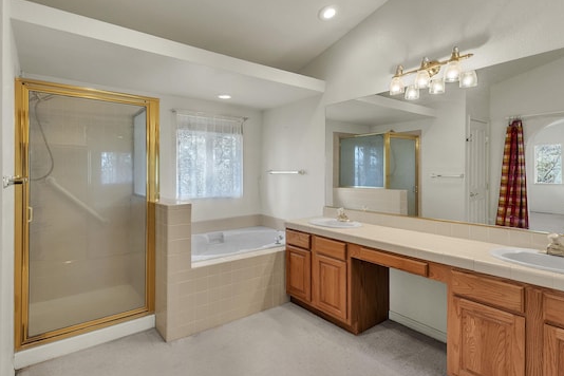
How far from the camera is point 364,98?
2867 millimetres

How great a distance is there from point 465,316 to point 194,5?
2.83m

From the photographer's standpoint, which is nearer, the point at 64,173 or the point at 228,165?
the point at 64,173

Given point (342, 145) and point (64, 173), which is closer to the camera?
point (64, 173)

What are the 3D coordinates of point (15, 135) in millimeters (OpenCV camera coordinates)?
(-1793, -351, 1914)

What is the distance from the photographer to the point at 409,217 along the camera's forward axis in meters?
2.61

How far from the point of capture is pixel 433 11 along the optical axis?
93.8 inches

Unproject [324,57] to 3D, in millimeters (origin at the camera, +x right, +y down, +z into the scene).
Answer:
(450, -1401, 3230)

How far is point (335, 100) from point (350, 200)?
1020 mm

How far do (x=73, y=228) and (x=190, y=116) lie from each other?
5.36ft

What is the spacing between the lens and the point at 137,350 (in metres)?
2.18

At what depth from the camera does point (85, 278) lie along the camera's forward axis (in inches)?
97.9

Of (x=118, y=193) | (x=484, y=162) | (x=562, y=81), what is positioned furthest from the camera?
(x=118, y=193)

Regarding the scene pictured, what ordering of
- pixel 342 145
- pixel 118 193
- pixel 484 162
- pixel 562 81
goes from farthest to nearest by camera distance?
1. pixel 342 145
2. pixel 118 193
3. pixel 484 162
4. pixel 562 81

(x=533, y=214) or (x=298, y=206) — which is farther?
(x=298, y=206)

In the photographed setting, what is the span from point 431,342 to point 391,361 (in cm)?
49

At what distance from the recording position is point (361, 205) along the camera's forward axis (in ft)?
9.82

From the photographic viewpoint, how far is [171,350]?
7.16ft

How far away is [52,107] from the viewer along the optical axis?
86.1 inches

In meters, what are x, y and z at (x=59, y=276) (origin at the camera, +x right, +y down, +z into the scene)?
(-1.79, 0.71, 2.33)

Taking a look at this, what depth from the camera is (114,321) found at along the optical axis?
2.35m

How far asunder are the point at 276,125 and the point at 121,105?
1.87m

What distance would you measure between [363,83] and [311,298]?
203cm
